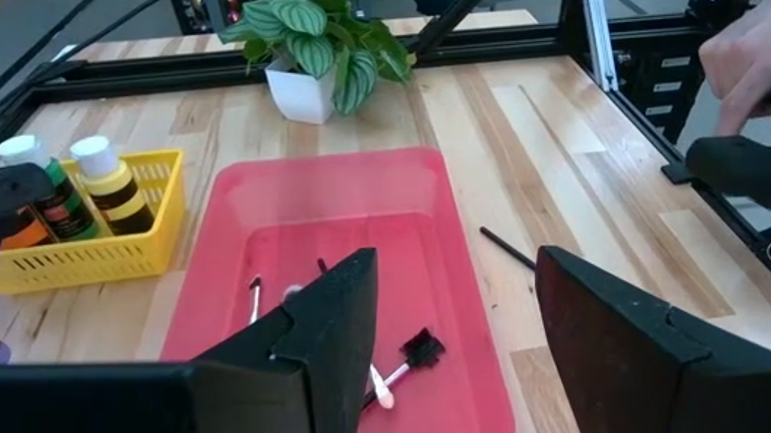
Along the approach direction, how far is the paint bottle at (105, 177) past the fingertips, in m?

0.252 metres.

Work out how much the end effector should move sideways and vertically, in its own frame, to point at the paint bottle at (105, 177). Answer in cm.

Left: 26.0 centimetres, then down: 6.2 centimetres.

